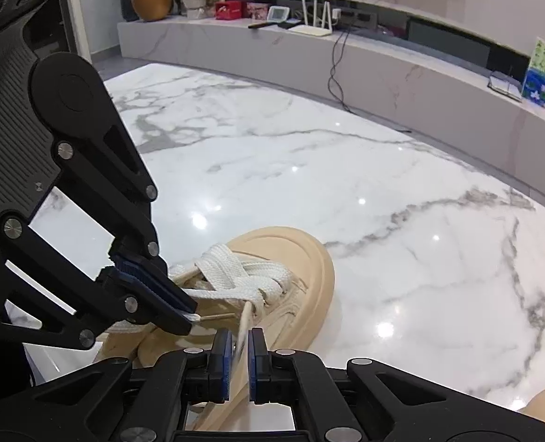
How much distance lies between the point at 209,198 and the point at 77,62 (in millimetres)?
276

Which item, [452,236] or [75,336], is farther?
[452,236]

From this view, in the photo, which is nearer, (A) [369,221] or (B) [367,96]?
(A) [369,221]

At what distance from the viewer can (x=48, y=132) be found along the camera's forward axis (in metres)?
0.112

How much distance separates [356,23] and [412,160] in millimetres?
1396

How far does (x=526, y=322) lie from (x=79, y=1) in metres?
2.970

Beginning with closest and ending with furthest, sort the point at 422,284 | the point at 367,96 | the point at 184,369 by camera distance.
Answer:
the point at 184,369 → the point at 422,284 → the point at 367,96

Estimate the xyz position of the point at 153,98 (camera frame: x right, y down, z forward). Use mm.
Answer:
(-228, -245, 631)

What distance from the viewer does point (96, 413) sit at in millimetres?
57

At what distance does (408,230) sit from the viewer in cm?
36.5

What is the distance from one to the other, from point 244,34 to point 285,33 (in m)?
0.265

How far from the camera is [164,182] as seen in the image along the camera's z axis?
16.58 inches

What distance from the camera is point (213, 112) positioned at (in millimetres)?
570

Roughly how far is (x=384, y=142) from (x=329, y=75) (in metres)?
1.184

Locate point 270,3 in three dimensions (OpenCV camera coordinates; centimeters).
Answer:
(1.8, -126.0, 174.7)

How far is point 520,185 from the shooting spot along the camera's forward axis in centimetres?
118.4

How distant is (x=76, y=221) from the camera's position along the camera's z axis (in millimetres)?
366

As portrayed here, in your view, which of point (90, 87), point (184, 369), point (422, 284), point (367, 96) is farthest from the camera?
point (367, 96)

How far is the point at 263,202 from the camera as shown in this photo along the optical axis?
0.393 meters

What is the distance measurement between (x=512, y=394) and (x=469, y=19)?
1.582m

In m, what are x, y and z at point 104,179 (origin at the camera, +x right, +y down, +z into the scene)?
(-0.069, -0.018, 0.134)

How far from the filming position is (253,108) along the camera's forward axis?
1.920 feet
